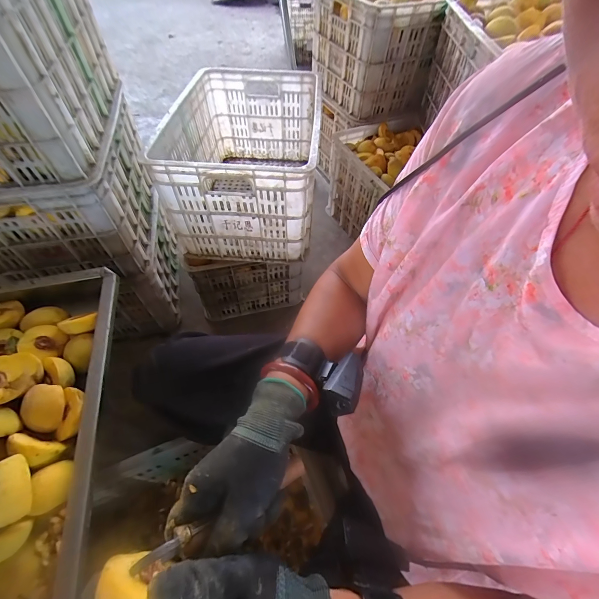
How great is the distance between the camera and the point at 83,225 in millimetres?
617

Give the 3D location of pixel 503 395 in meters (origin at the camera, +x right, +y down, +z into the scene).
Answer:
(0.147, 0.069, 0.214)

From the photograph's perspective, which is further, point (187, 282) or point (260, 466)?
point (187, 282)

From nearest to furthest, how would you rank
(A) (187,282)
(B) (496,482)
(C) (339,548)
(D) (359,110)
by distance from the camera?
(B) (496,482)
(C) (339,548)
(D) (359,110)
(A) (187,282)

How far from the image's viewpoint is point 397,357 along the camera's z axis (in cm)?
31.2

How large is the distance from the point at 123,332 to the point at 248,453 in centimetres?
78.8

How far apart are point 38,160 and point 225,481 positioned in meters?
0.601

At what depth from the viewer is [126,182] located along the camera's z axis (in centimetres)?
72.7

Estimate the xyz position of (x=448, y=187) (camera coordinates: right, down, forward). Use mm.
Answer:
(116, -87, 230)

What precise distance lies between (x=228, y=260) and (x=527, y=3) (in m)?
0.961

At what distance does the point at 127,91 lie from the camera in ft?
5.771

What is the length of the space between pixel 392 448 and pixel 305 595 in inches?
6.42

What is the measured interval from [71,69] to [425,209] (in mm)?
677

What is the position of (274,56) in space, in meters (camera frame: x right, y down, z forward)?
(-0.191, -1.883, 2.300)

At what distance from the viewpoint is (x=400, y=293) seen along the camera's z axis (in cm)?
28.6

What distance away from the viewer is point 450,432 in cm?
25.8

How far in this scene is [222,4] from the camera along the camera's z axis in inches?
78.88

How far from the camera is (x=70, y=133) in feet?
1.647

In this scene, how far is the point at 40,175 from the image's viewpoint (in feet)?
1.724

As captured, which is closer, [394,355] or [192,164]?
[394,355]

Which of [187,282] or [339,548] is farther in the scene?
[187,282]

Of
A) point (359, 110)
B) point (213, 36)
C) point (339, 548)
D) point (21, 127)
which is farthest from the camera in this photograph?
point (213, 36)

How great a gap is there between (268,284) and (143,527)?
0.666m
